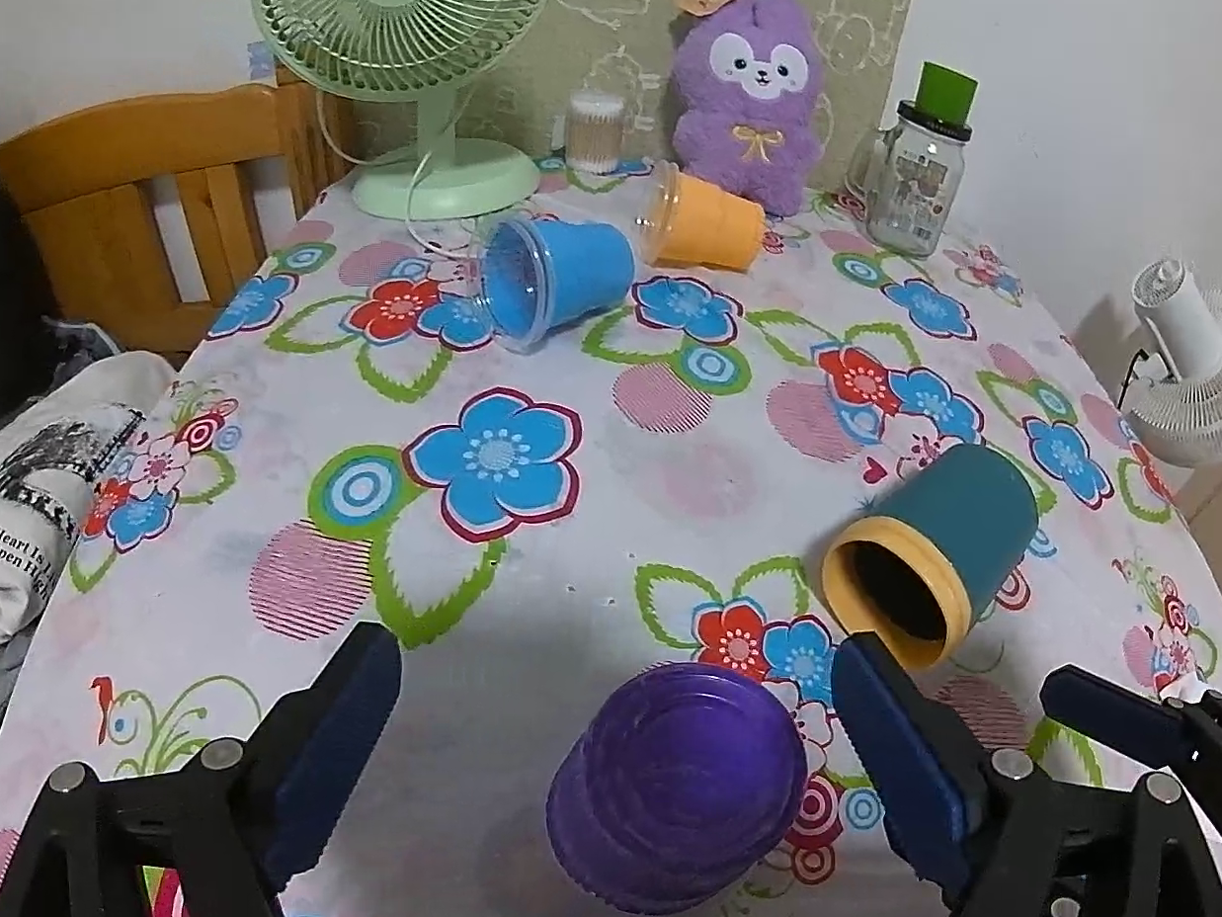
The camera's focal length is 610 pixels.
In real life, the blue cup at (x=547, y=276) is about 3.8 inches long.
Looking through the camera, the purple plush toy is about 17.6 inches away.
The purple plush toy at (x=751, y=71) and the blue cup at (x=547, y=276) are 12.8 inches apart.
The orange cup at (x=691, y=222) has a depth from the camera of 15.4 inches.
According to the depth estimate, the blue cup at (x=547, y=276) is 12.1 inches from the camera.
